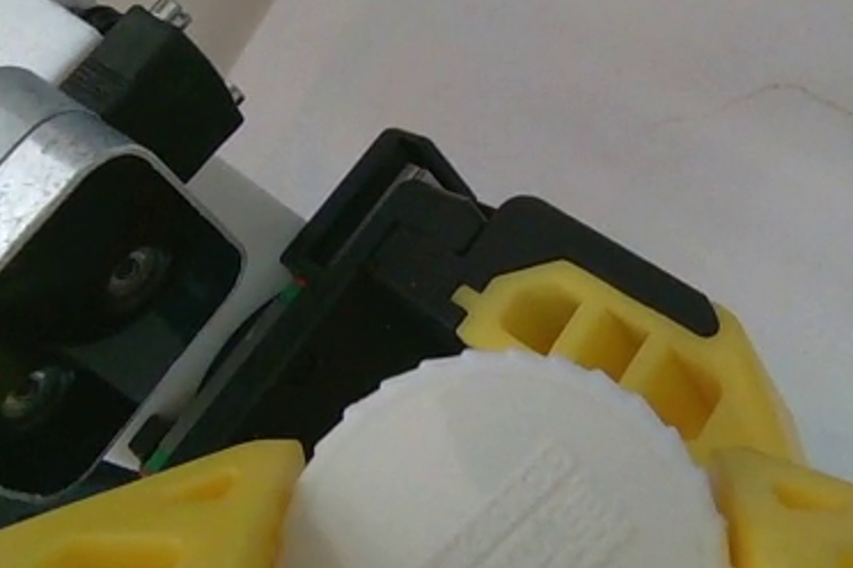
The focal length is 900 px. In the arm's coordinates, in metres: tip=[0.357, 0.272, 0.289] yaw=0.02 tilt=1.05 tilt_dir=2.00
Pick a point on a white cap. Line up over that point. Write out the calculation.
White cap: at (507, 548)
Going straight down, the gripper lands at: (508, 491)
Offset right in the picture ≈ 0.010 m
Offset up in the picture ≈ -0.007 m
Picture right, in the arm's axes = (cos(yaw), sin(yaw)) = (cos(0.02), sin(0.02)) = (1.000, 0.020)
Picture up, in the arm's axes = (-sin(yaw), cos(yaw)) = (-0.020, 1.000)
Move = offset right * picture right + offset up * picture up = 0.010 * (1.000, 0.020) + (-0.007) * (-0.020, 1.000) = (0.010, -0.007) m
Target = tip + move = (0.357, 0.272) + (0.010, -0.007) = (0.367, 0.265) m
Length of the move = sqrt(0.010^2 + (-0.007)^2) = 0.012 m
Lined up to begin with (within 0.02 m)? 0.012 < 0.02, so yes
